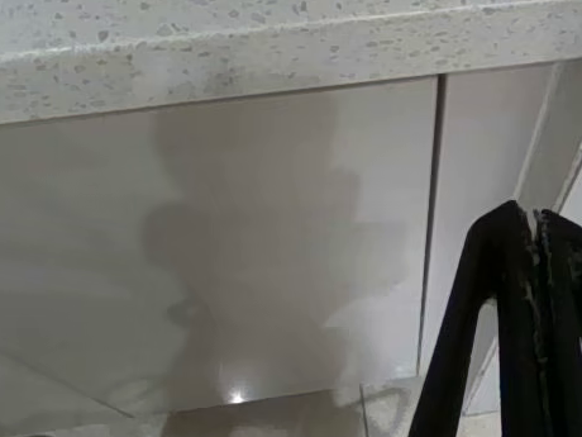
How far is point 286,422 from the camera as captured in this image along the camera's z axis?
98.3 centimetres

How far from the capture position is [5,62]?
0.956ft

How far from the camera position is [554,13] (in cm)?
27.7

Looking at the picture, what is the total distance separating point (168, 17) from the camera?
28.7cm
